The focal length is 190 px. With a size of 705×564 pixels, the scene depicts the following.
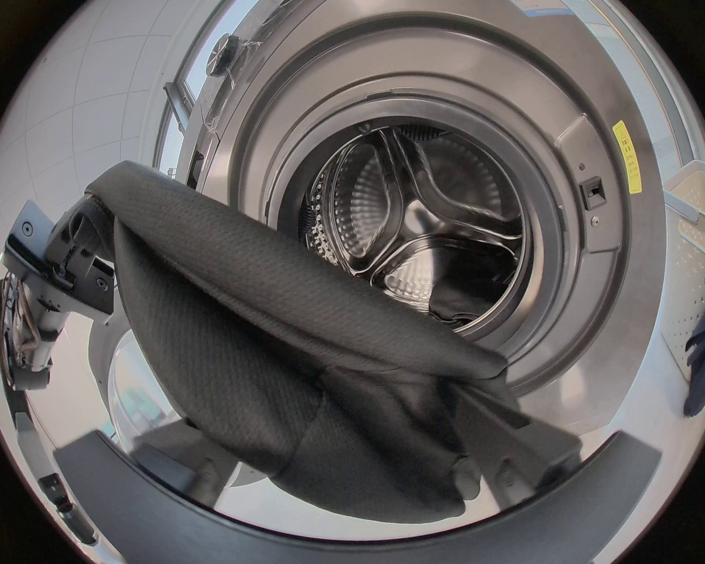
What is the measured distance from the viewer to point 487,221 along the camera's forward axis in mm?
351

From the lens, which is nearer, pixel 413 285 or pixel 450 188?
pixel 450 188

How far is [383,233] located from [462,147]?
0.882ft

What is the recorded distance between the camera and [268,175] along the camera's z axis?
7.40 inches

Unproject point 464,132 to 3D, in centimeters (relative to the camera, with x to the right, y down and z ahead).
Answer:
(7.6, -10.2, 9.8)

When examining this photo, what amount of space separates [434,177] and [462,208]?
9.0 centimetres

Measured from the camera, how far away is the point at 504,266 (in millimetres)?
372

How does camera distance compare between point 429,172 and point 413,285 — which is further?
point 413,285

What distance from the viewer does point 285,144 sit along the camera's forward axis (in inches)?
6.37

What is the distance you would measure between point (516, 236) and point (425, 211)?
21.6 cm

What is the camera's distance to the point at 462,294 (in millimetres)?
307

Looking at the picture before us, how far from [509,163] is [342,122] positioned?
0.129 meters

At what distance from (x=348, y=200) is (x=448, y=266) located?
304 mm

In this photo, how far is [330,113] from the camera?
5.04 inches

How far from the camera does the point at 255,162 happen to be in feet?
0.605

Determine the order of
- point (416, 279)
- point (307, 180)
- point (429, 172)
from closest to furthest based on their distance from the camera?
point (307, 180) → point (429, 172) → point (416, 279)

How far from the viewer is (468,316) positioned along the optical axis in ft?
0.875

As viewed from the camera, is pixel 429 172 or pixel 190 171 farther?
pixel 429 172

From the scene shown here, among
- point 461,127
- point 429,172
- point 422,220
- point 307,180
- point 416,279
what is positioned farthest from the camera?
point 416,279

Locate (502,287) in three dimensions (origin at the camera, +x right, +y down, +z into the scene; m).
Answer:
(0.280, 0.012, 0.303)

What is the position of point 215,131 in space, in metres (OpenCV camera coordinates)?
(-0.173, -0.189, 0.167)

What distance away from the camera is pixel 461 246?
0.396 metres

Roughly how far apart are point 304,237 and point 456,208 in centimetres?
31.6
